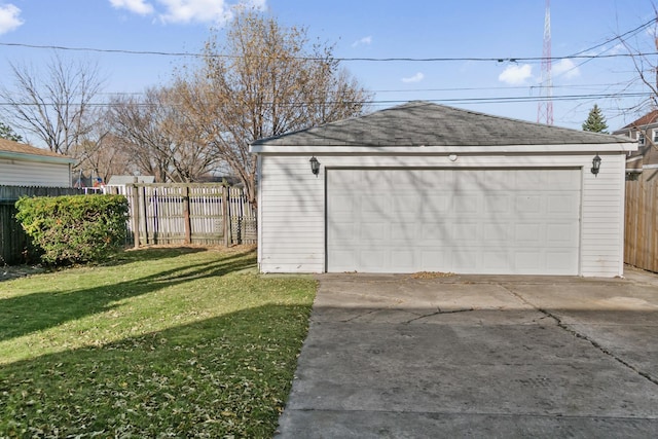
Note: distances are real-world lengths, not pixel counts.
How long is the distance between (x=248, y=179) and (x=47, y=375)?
12522 mm

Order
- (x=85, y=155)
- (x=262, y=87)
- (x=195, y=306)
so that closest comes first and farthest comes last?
(x=195, y=306) < (x=262, y=87) < (x=85, y=155)

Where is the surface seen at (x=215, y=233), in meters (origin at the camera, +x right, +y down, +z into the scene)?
(-3.30, 0.42, 13.28)

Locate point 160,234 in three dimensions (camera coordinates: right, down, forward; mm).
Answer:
(-4944, 454, 13430)

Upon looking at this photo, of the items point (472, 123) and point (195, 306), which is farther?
point (472, 123)

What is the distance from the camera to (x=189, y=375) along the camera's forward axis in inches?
140

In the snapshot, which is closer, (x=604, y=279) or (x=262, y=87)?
(x=604, y=279)

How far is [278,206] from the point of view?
859 cm

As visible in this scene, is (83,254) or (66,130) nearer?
(83,254)

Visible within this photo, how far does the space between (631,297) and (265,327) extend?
538cm

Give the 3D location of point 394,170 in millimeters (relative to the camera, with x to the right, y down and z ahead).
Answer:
(1226, -927, 8578)

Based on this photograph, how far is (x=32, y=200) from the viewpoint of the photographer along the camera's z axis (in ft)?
30.1

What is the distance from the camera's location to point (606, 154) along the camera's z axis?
322 inches

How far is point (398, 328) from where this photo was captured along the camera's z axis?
5113 mm

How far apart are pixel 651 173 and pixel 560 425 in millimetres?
8102

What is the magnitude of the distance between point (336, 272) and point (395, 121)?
3.38 metres

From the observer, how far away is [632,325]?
17.1 feet

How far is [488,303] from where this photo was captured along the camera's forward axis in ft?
20.6

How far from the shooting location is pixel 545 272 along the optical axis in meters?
8.46

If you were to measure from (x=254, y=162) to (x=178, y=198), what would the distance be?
300 centimetres

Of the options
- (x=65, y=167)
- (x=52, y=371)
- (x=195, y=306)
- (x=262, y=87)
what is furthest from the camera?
(x=65, y=167)

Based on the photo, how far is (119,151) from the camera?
120 ft

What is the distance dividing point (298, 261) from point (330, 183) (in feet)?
5.24
